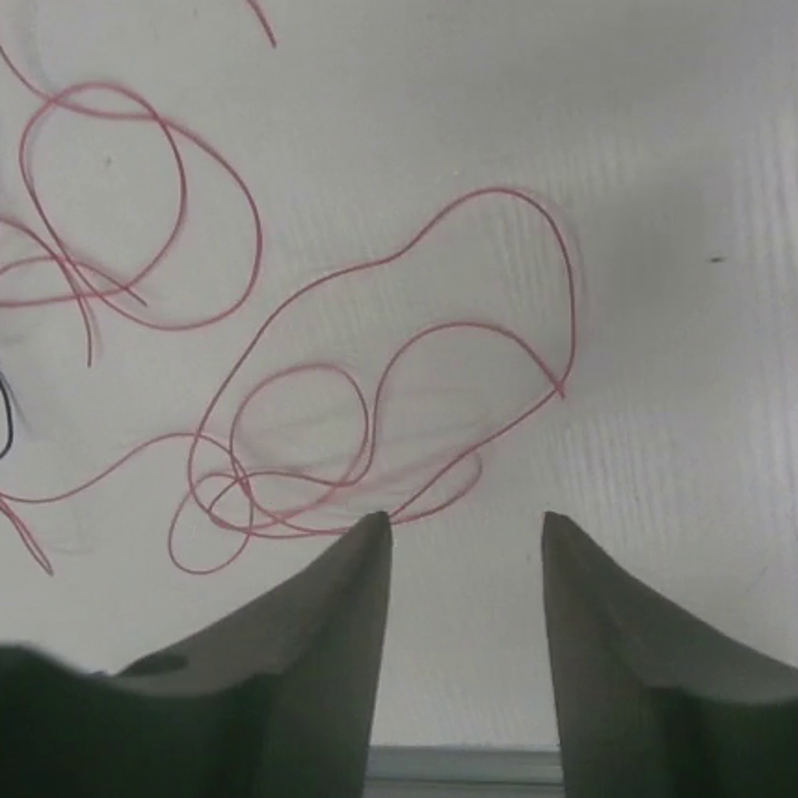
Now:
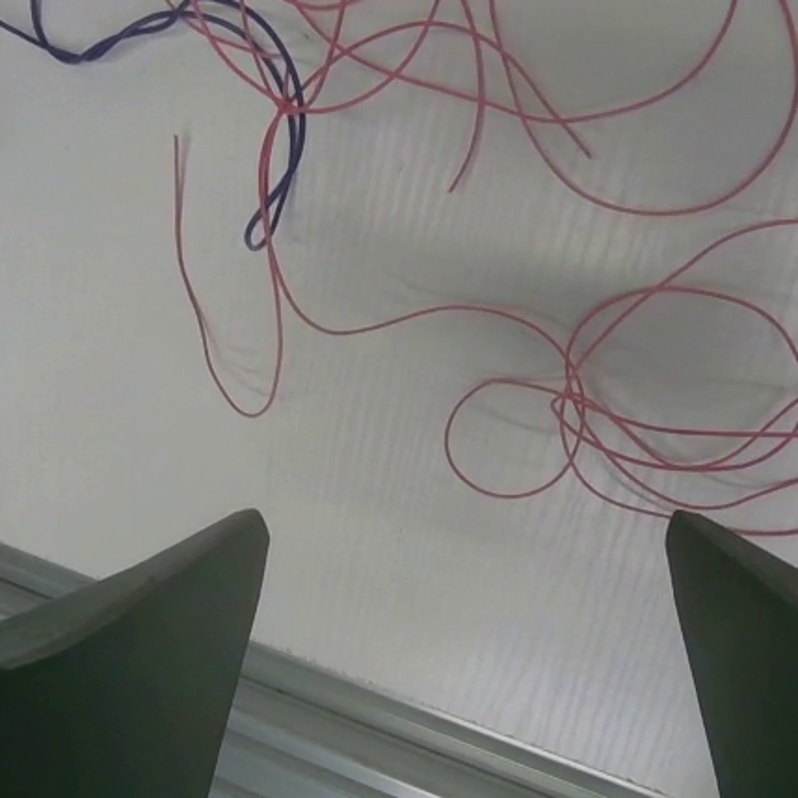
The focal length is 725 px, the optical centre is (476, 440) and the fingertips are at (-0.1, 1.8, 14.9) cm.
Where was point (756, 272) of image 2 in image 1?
[305, 333]
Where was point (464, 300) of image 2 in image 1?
[142, 436]
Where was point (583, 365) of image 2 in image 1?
[233, 449]
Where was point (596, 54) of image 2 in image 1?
[122, 233]
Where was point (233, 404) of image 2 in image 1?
[56, 569]
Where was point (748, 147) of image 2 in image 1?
[248, 247]
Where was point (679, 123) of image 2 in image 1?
[194, 252]
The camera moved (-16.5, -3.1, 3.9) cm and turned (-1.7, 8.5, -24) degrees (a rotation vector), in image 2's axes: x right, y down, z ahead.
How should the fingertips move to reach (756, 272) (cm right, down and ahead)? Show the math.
In image 1: (305, 333)
Lens distortion: small
With the camera's turn undone = (305, 333) rotated by (1.7, -8.5, 24) degrees = (255, 220)
Disparity in x = 255 - 756 = -501 px
Pixels from centre = 255 - 476 = -221 px
Depth = (focal length × move right - pixels from centre × move ahead) / disparity = (725 × (-16.5) - (-221) × 3.9) / (-501) = (-11962.5 - (-861.9)) / (-501) = -11100.6 / (-501) = 22.2 cm
Right of the camera = (x - centre x) × depth / focal length = (756 - 476) × 22.2 / 725 = 8.6 cm
Down from the camera = (y - centre y) × depth / focal length = (272 - 440) × 22.2 / 725 = -5.1 cm
From the fingertips = (right, down, depth) - fingertips = (8.6, -5.1, 22.2) - (-0.1, 1.8, 14.9) = (8.7, -6.9, 7.3) cm
If I closed now, would that point be between the fingertips? no
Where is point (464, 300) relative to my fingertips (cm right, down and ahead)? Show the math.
In image 1: (142, 436)
Lens distortion: small
With the camera's turn undone = (142, 436) rotated by (1.7, -8.5, 24) degrees = (42, 243)
Disparity in x = 42 - 464 = -422 px
Pixels from centre = 42 - 476 = -434 px
Depth = (focal length × move right - pixels from centre × move ahead) / disparity = (725 × (-16.5) - (-434) × 3.9) / (-422) = (-11962.5 - (-1692.6)) / (-422) = -10269.9 / (-422) = 24.3 cm
Right of the camera = (x - centre x) × depth / focal length = (464 - 476) × 24.3 / 725 = -0.4 cm
Down from the camera = (y - centre y) × depth / focal length = (300 - 440) × 24.3 / 725 = -4.7 cm
From the fingertips = (right, down, depth) - fingertips = (-0.4, -4.7, 24.3) - (-0.1, 1.8, 14.9) = (-0.3, -6.5, 9.4) cm
If I closed now, would that point be between the fingertips? no
